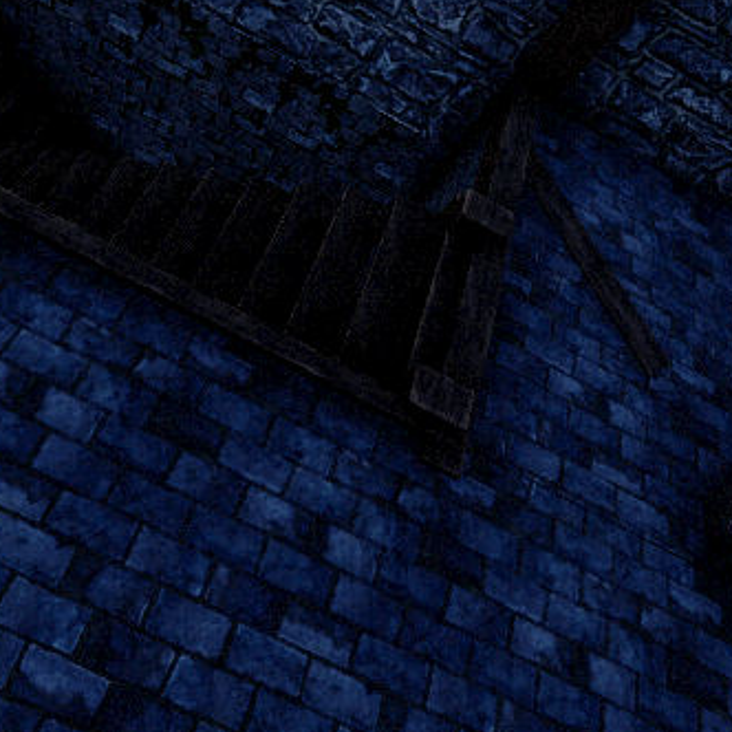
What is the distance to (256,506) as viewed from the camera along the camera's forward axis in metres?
3.52

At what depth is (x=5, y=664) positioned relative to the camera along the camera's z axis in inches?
114

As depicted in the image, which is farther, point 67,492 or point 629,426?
point 629,426

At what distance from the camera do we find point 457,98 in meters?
6.00

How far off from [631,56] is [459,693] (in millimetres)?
4507

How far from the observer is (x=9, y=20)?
660cm

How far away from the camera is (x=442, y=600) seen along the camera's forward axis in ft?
12.3

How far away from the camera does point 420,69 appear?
19.2 feet

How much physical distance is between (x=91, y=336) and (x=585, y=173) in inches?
159

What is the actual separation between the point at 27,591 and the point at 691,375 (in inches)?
170

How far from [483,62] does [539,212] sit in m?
1.49

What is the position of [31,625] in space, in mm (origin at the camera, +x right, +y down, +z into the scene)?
(-1339, 1002, 2964)

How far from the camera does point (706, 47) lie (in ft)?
16.6

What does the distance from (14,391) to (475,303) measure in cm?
268

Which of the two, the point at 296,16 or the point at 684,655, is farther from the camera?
the point at 296,16

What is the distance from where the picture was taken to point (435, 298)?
4460 millimetres

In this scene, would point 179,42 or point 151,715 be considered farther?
point 179,42

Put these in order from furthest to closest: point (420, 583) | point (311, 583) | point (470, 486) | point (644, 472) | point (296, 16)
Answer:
point (296, 16) > point (644, 472) > point (470, 486) > point (420, 583) > point (311, 583)

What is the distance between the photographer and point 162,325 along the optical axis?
363cm

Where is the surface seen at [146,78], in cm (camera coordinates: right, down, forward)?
(-228, -298, 678)

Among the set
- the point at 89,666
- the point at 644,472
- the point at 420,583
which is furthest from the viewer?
the point at 644,472

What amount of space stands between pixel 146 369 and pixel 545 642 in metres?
2.42

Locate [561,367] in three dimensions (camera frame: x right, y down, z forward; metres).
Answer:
(1.23, -0.03, 4.68)
